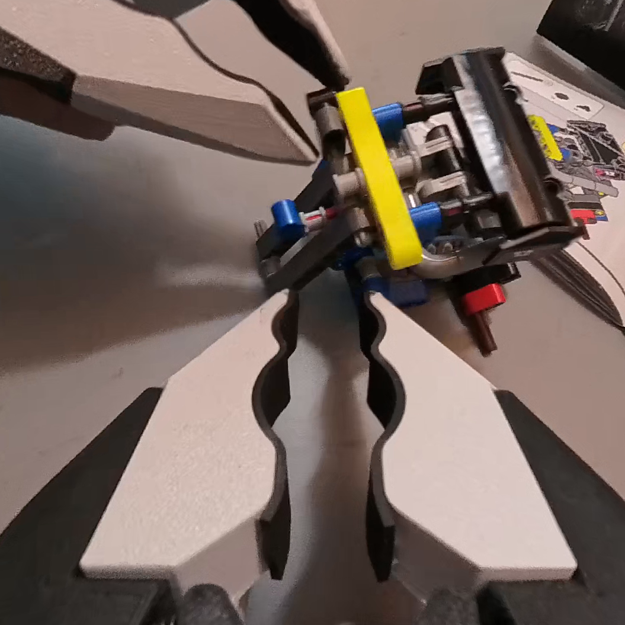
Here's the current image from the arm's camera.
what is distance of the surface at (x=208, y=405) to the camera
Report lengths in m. ~0.089 m
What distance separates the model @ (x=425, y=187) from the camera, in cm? ~13.5 cm
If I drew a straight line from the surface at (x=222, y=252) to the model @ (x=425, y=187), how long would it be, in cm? ~8.5 cm
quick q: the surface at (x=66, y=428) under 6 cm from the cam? Nope
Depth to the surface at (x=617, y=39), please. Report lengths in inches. ~9.9 in
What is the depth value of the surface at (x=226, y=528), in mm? ~66 mm
